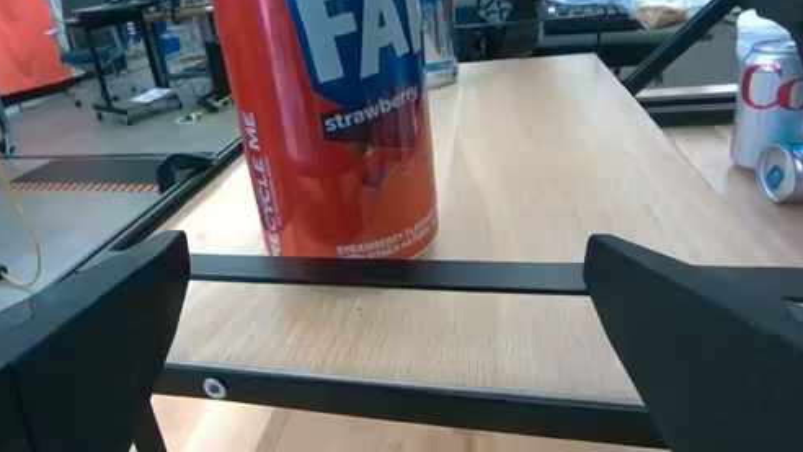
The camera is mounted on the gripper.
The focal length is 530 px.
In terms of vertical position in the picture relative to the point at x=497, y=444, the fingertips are further up.
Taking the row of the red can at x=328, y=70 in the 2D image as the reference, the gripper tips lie below it.
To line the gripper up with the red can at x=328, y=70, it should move 14 mm left and 24 mm up.
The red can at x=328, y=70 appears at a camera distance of 176 mm.
